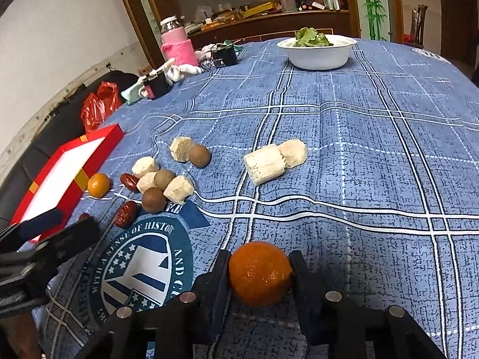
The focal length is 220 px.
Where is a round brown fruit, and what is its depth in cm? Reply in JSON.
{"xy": [199, 155], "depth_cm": 20.3}
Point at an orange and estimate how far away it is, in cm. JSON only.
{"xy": [259, 268], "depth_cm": 9.7}
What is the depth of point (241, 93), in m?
0.308
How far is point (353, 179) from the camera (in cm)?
16.0
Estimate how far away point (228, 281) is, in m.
0.102
